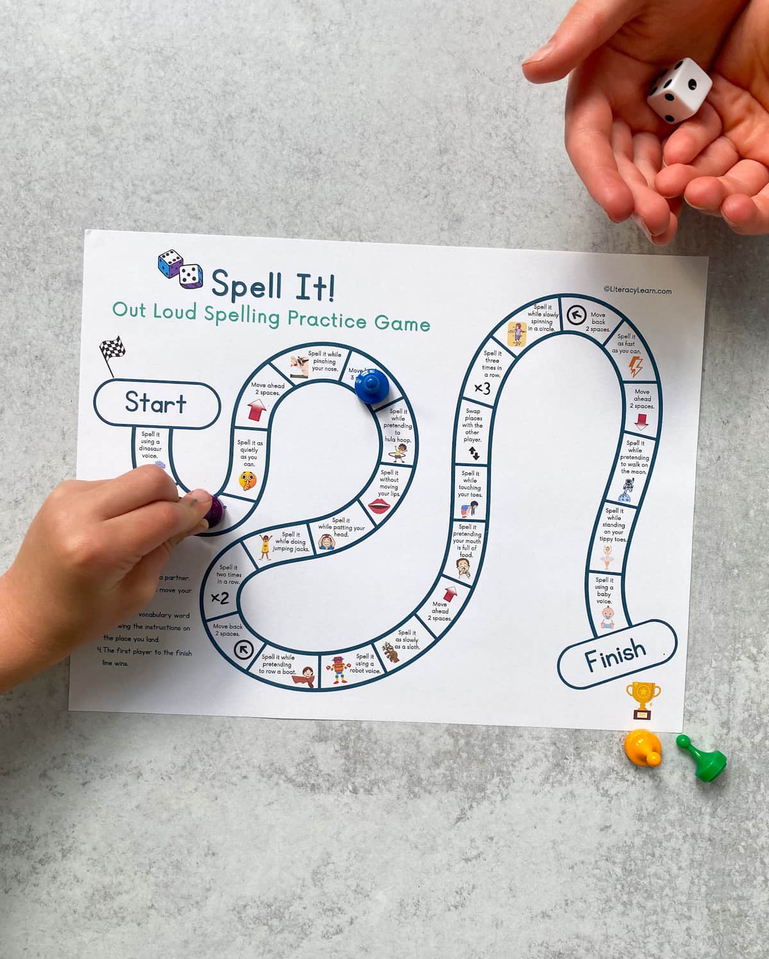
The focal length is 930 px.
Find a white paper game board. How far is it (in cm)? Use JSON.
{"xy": [405, 485], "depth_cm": 39.3}
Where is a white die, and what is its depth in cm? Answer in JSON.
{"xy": [680, 91], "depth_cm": 35.8}
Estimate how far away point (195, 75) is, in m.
0.386
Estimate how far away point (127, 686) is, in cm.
39.3
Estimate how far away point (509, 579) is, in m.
0.393
